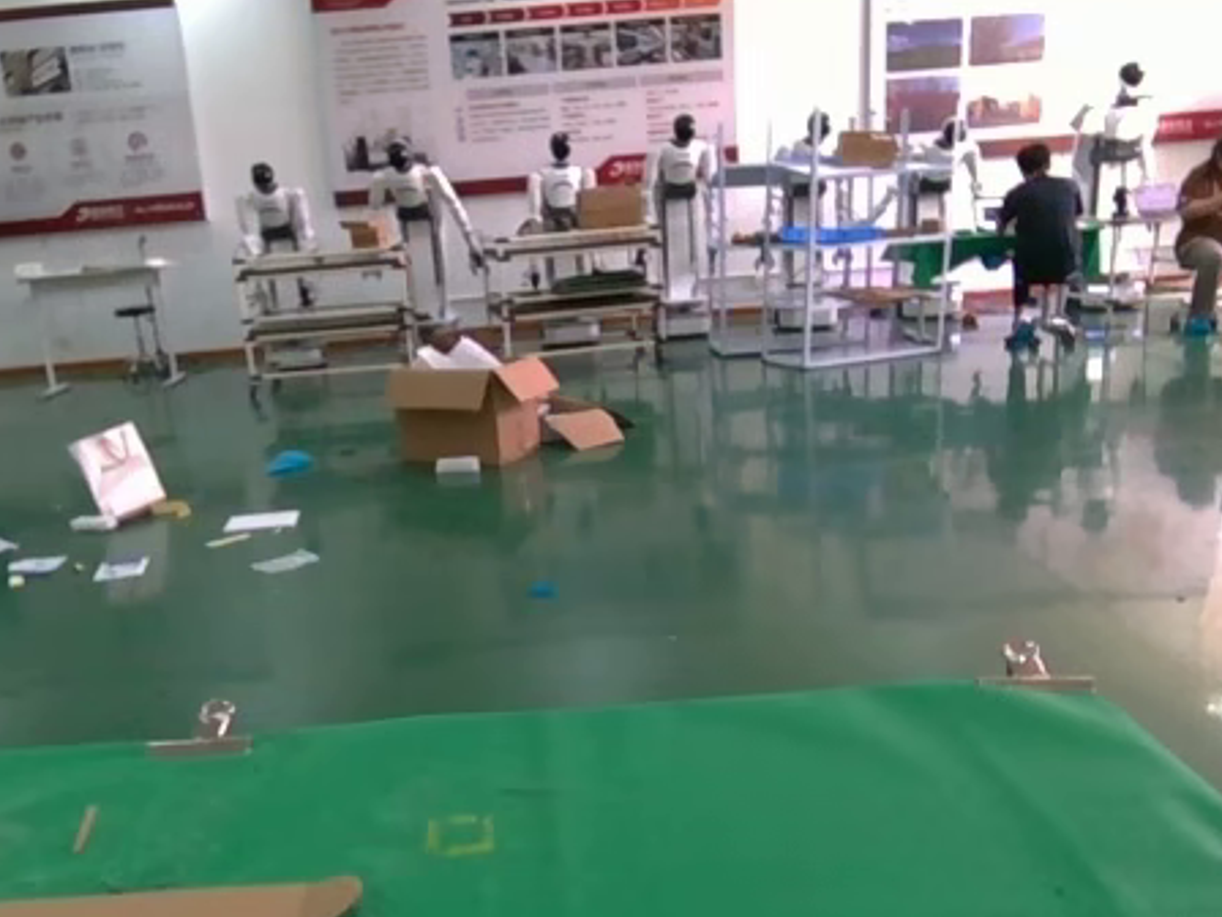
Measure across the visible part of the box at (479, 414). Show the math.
Real span ≈ 60.0 cm
Opposite edges: (396, 422), (537, 409)
Span in pixels = sqrt((537 - 396)^2 + (422 - 409)^2) = 142 px
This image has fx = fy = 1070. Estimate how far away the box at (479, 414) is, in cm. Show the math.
Depth = focal length * real span / span in pixels = 1070 * 60.0 / 142 = 452.1 cm
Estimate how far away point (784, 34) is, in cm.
628.0
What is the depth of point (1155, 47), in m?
6.164
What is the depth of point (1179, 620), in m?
2.779
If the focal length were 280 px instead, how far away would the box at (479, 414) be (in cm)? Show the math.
Depth = focal length * real span / span in pixels = 280 * 60.0 / 142 = 118.3 cm
